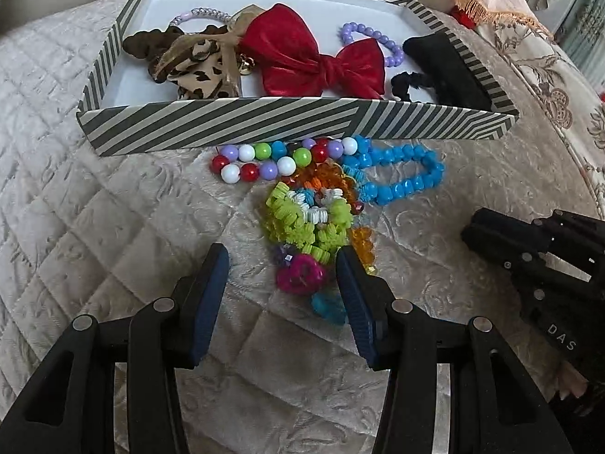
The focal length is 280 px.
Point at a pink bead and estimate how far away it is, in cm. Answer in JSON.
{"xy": [300, 276], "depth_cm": 11.3}
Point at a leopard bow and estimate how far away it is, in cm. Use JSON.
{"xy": [192, 65], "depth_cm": 13.5}
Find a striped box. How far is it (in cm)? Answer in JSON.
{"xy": [294, 123], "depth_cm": 14.8}
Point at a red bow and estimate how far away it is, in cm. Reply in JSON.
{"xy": [311, 57], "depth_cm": 17.4}
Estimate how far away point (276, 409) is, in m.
0.090
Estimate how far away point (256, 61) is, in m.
0.186
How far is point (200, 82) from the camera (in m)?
0.137
